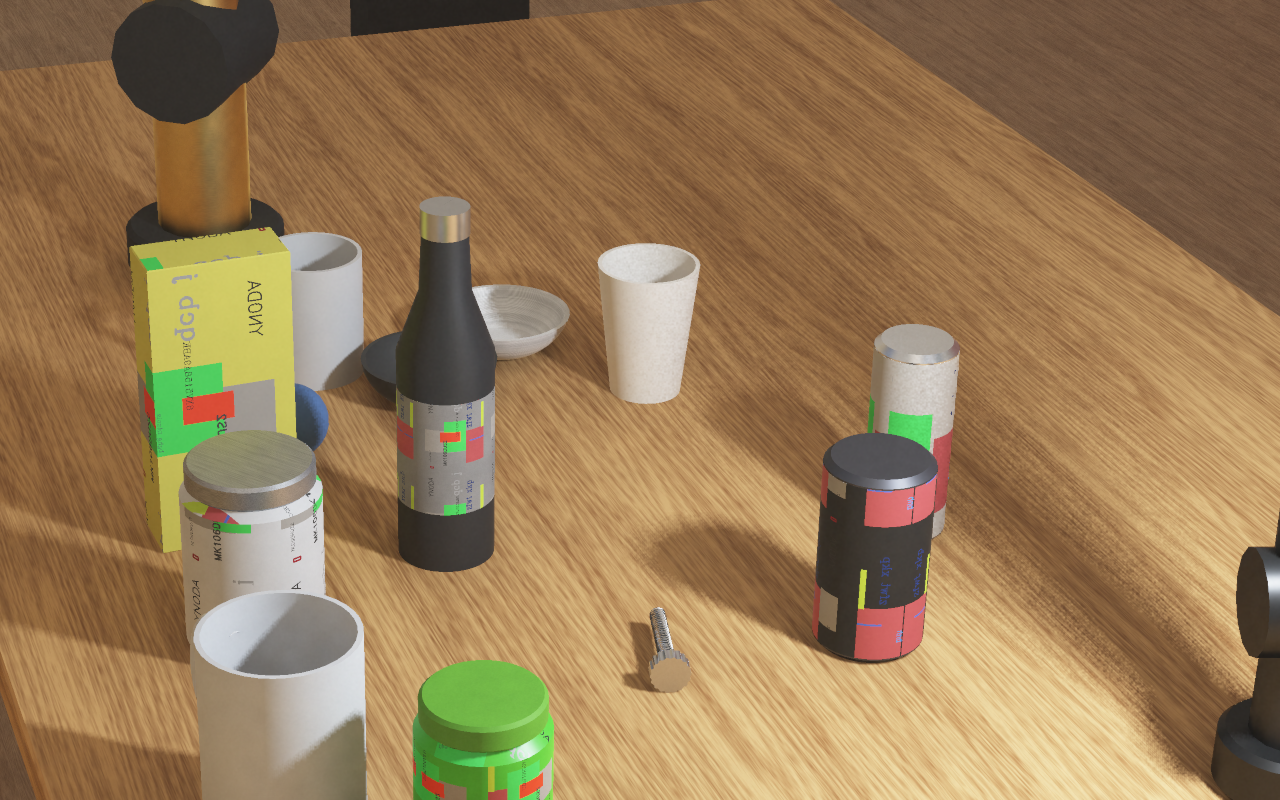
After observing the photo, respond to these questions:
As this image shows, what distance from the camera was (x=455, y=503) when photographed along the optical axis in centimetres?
162.1

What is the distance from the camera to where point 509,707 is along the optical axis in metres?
1.31

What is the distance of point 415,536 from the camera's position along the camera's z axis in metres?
1.64

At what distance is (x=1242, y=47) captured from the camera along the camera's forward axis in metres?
5.31

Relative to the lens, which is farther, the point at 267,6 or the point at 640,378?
the point at 267,6

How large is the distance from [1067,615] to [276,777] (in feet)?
1.71

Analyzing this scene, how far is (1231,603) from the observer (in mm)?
1634

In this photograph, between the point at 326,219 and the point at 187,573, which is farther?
the point at 326,219

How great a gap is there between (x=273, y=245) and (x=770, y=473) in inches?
14.81

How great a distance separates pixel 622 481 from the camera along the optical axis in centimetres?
175.3

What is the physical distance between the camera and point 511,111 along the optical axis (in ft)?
7.76

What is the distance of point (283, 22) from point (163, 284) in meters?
3.79

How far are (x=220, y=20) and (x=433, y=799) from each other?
31.32 inches

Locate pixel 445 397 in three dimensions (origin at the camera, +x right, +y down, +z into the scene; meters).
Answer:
(-0.116, -0.001, 1.587)

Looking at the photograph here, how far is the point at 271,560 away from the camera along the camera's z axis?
150.0 cm

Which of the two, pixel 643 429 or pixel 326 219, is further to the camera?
pixel 326 219

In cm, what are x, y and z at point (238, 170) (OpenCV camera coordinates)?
(-30.1, -17.2, 199.8)

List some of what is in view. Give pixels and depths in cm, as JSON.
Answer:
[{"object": "mug", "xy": [280, 713], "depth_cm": 132.9}, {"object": "box", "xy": [208, 353], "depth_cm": 160.5}]
